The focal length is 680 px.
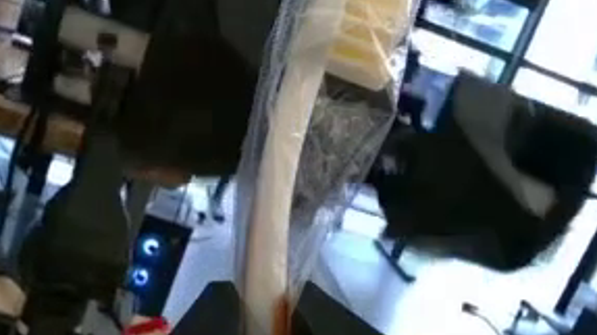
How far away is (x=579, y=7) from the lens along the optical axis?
15.391 ft

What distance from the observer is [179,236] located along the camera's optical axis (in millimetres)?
2314

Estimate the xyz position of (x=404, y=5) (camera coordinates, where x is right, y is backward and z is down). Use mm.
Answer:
(17, -116, -27)

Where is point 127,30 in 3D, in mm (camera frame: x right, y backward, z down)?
(-54, -209, -43)

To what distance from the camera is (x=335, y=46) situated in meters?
0.112

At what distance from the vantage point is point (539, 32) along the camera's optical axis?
471.2 centimetres

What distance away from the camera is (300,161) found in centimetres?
10.8

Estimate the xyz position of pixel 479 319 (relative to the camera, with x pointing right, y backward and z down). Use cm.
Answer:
(101.9, -400.4, 87.2)

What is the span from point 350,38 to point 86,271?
47.6 centimetres

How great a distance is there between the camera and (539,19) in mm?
4693

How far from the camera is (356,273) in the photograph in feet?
12.957

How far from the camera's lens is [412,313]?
3649 mm

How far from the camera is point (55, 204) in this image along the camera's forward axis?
0.519 m
